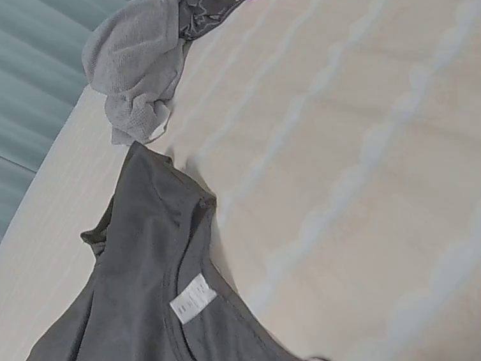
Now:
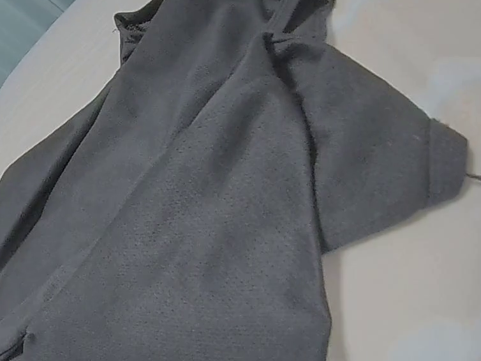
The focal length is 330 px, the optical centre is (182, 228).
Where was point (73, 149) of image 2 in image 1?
[80, 333]
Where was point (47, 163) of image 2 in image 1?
[67, 343]
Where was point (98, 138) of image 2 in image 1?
[96, 325]
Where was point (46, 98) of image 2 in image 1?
[44, 277]
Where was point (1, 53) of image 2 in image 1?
out of view
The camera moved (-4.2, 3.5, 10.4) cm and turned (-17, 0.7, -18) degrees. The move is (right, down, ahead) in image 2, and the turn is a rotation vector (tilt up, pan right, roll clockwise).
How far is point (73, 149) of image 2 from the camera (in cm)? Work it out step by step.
Match in image 1: (80, 333)
Lens distortion: too large to triangulate
Estimated depth ≈ 25.9 cm
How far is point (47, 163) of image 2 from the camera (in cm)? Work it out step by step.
Match in image 1: (67, 343)
Lens distortion: too large to triangulate
Estimated depth ≈ 28.2 cm
